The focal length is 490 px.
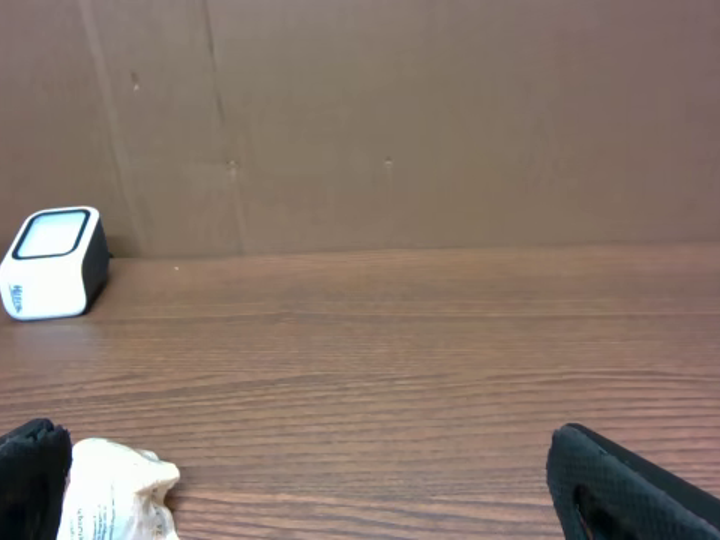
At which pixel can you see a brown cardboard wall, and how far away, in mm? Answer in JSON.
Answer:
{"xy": [443, 119], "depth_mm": 560}

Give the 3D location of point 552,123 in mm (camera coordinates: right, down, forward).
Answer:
(214, -164, 561)

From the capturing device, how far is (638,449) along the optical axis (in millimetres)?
327

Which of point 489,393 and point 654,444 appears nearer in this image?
point 654,444

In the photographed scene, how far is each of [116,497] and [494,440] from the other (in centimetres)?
23.6

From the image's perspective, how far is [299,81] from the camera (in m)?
0.544

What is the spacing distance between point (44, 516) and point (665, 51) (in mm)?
641

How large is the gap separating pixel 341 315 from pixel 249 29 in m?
0.326

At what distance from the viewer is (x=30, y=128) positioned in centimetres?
57.0

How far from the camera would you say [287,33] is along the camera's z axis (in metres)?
0.522

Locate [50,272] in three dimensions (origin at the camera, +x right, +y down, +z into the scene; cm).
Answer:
(-32.2, 0.2, 47.8)

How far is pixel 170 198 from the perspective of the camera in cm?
60.7

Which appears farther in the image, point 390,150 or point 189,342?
point 390,150

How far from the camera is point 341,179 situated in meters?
0.592

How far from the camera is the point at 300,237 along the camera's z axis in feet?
2.054

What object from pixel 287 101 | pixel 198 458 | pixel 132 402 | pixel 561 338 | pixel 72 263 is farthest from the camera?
pixel 287 101

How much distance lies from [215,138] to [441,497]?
1.511 ft

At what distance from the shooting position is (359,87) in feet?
1.790
